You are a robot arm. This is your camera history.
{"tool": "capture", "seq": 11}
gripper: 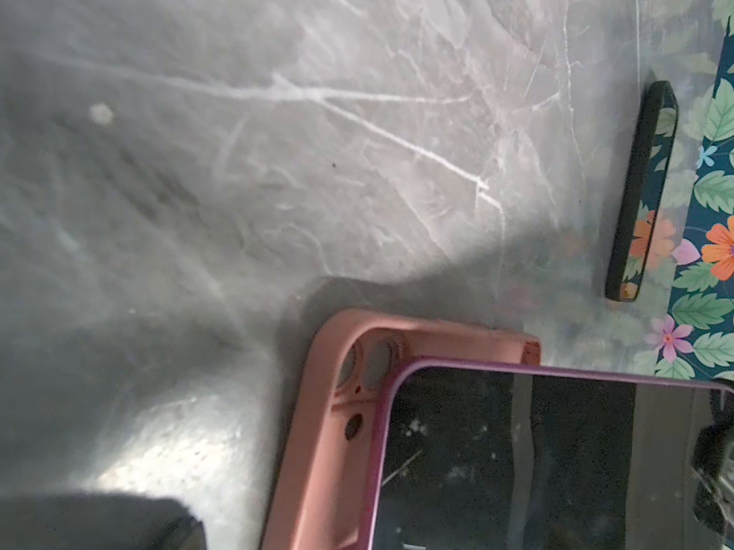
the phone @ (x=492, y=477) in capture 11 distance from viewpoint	13.0 centimeters
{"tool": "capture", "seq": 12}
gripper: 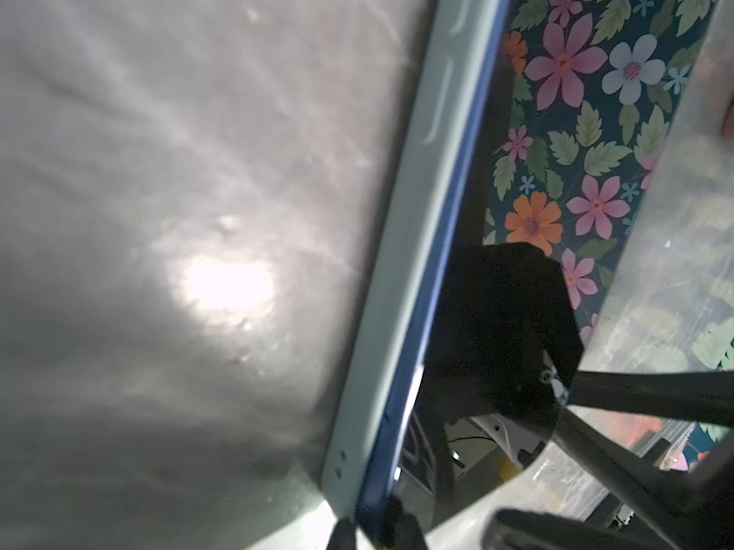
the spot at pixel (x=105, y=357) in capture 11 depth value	7.8 centimeters
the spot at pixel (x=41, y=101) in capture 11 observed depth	6.6 centimeters
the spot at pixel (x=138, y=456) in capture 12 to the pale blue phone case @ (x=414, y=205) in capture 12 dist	5.5 centimeters
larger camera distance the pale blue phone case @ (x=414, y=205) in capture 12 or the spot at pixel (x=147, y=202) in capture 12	the pale blue phone case @ (x=414, y=205) in capture 12
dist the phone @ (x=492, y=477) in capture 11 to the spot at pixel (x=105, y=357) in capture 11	10.6 centimeters
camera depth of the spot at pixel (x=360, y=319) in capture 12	8.5 centimeters
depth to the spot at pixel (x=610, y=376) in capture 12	13.2 centimeters
